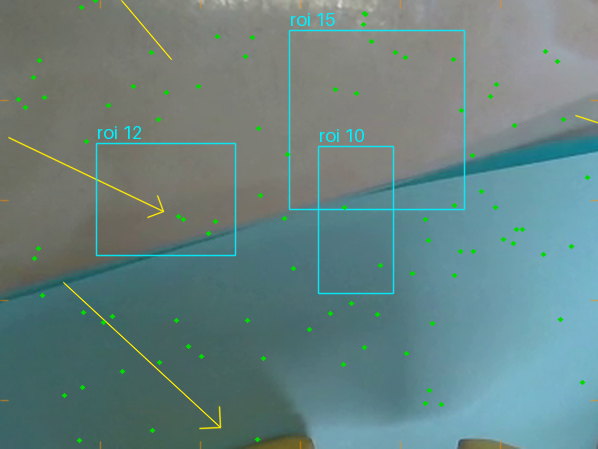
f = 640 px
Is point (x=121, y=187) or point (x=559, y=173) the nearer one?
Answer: Point (x=121, y=187).
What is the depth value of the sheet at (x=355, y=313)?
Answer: 8.5 cm.
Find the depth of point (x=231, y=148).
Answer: 6.9 cm.
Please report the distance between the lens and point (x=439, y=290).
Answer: 9.0 cm.
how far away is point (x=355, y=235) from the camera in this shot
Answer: 8.0 cm.
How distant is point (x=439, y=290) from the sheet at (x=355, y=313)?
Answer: 1.4 cm.
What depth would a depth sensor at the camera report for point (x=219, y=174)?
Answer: 6.9 cm.
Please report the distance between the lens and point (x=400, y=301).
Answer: 8.7 cm.
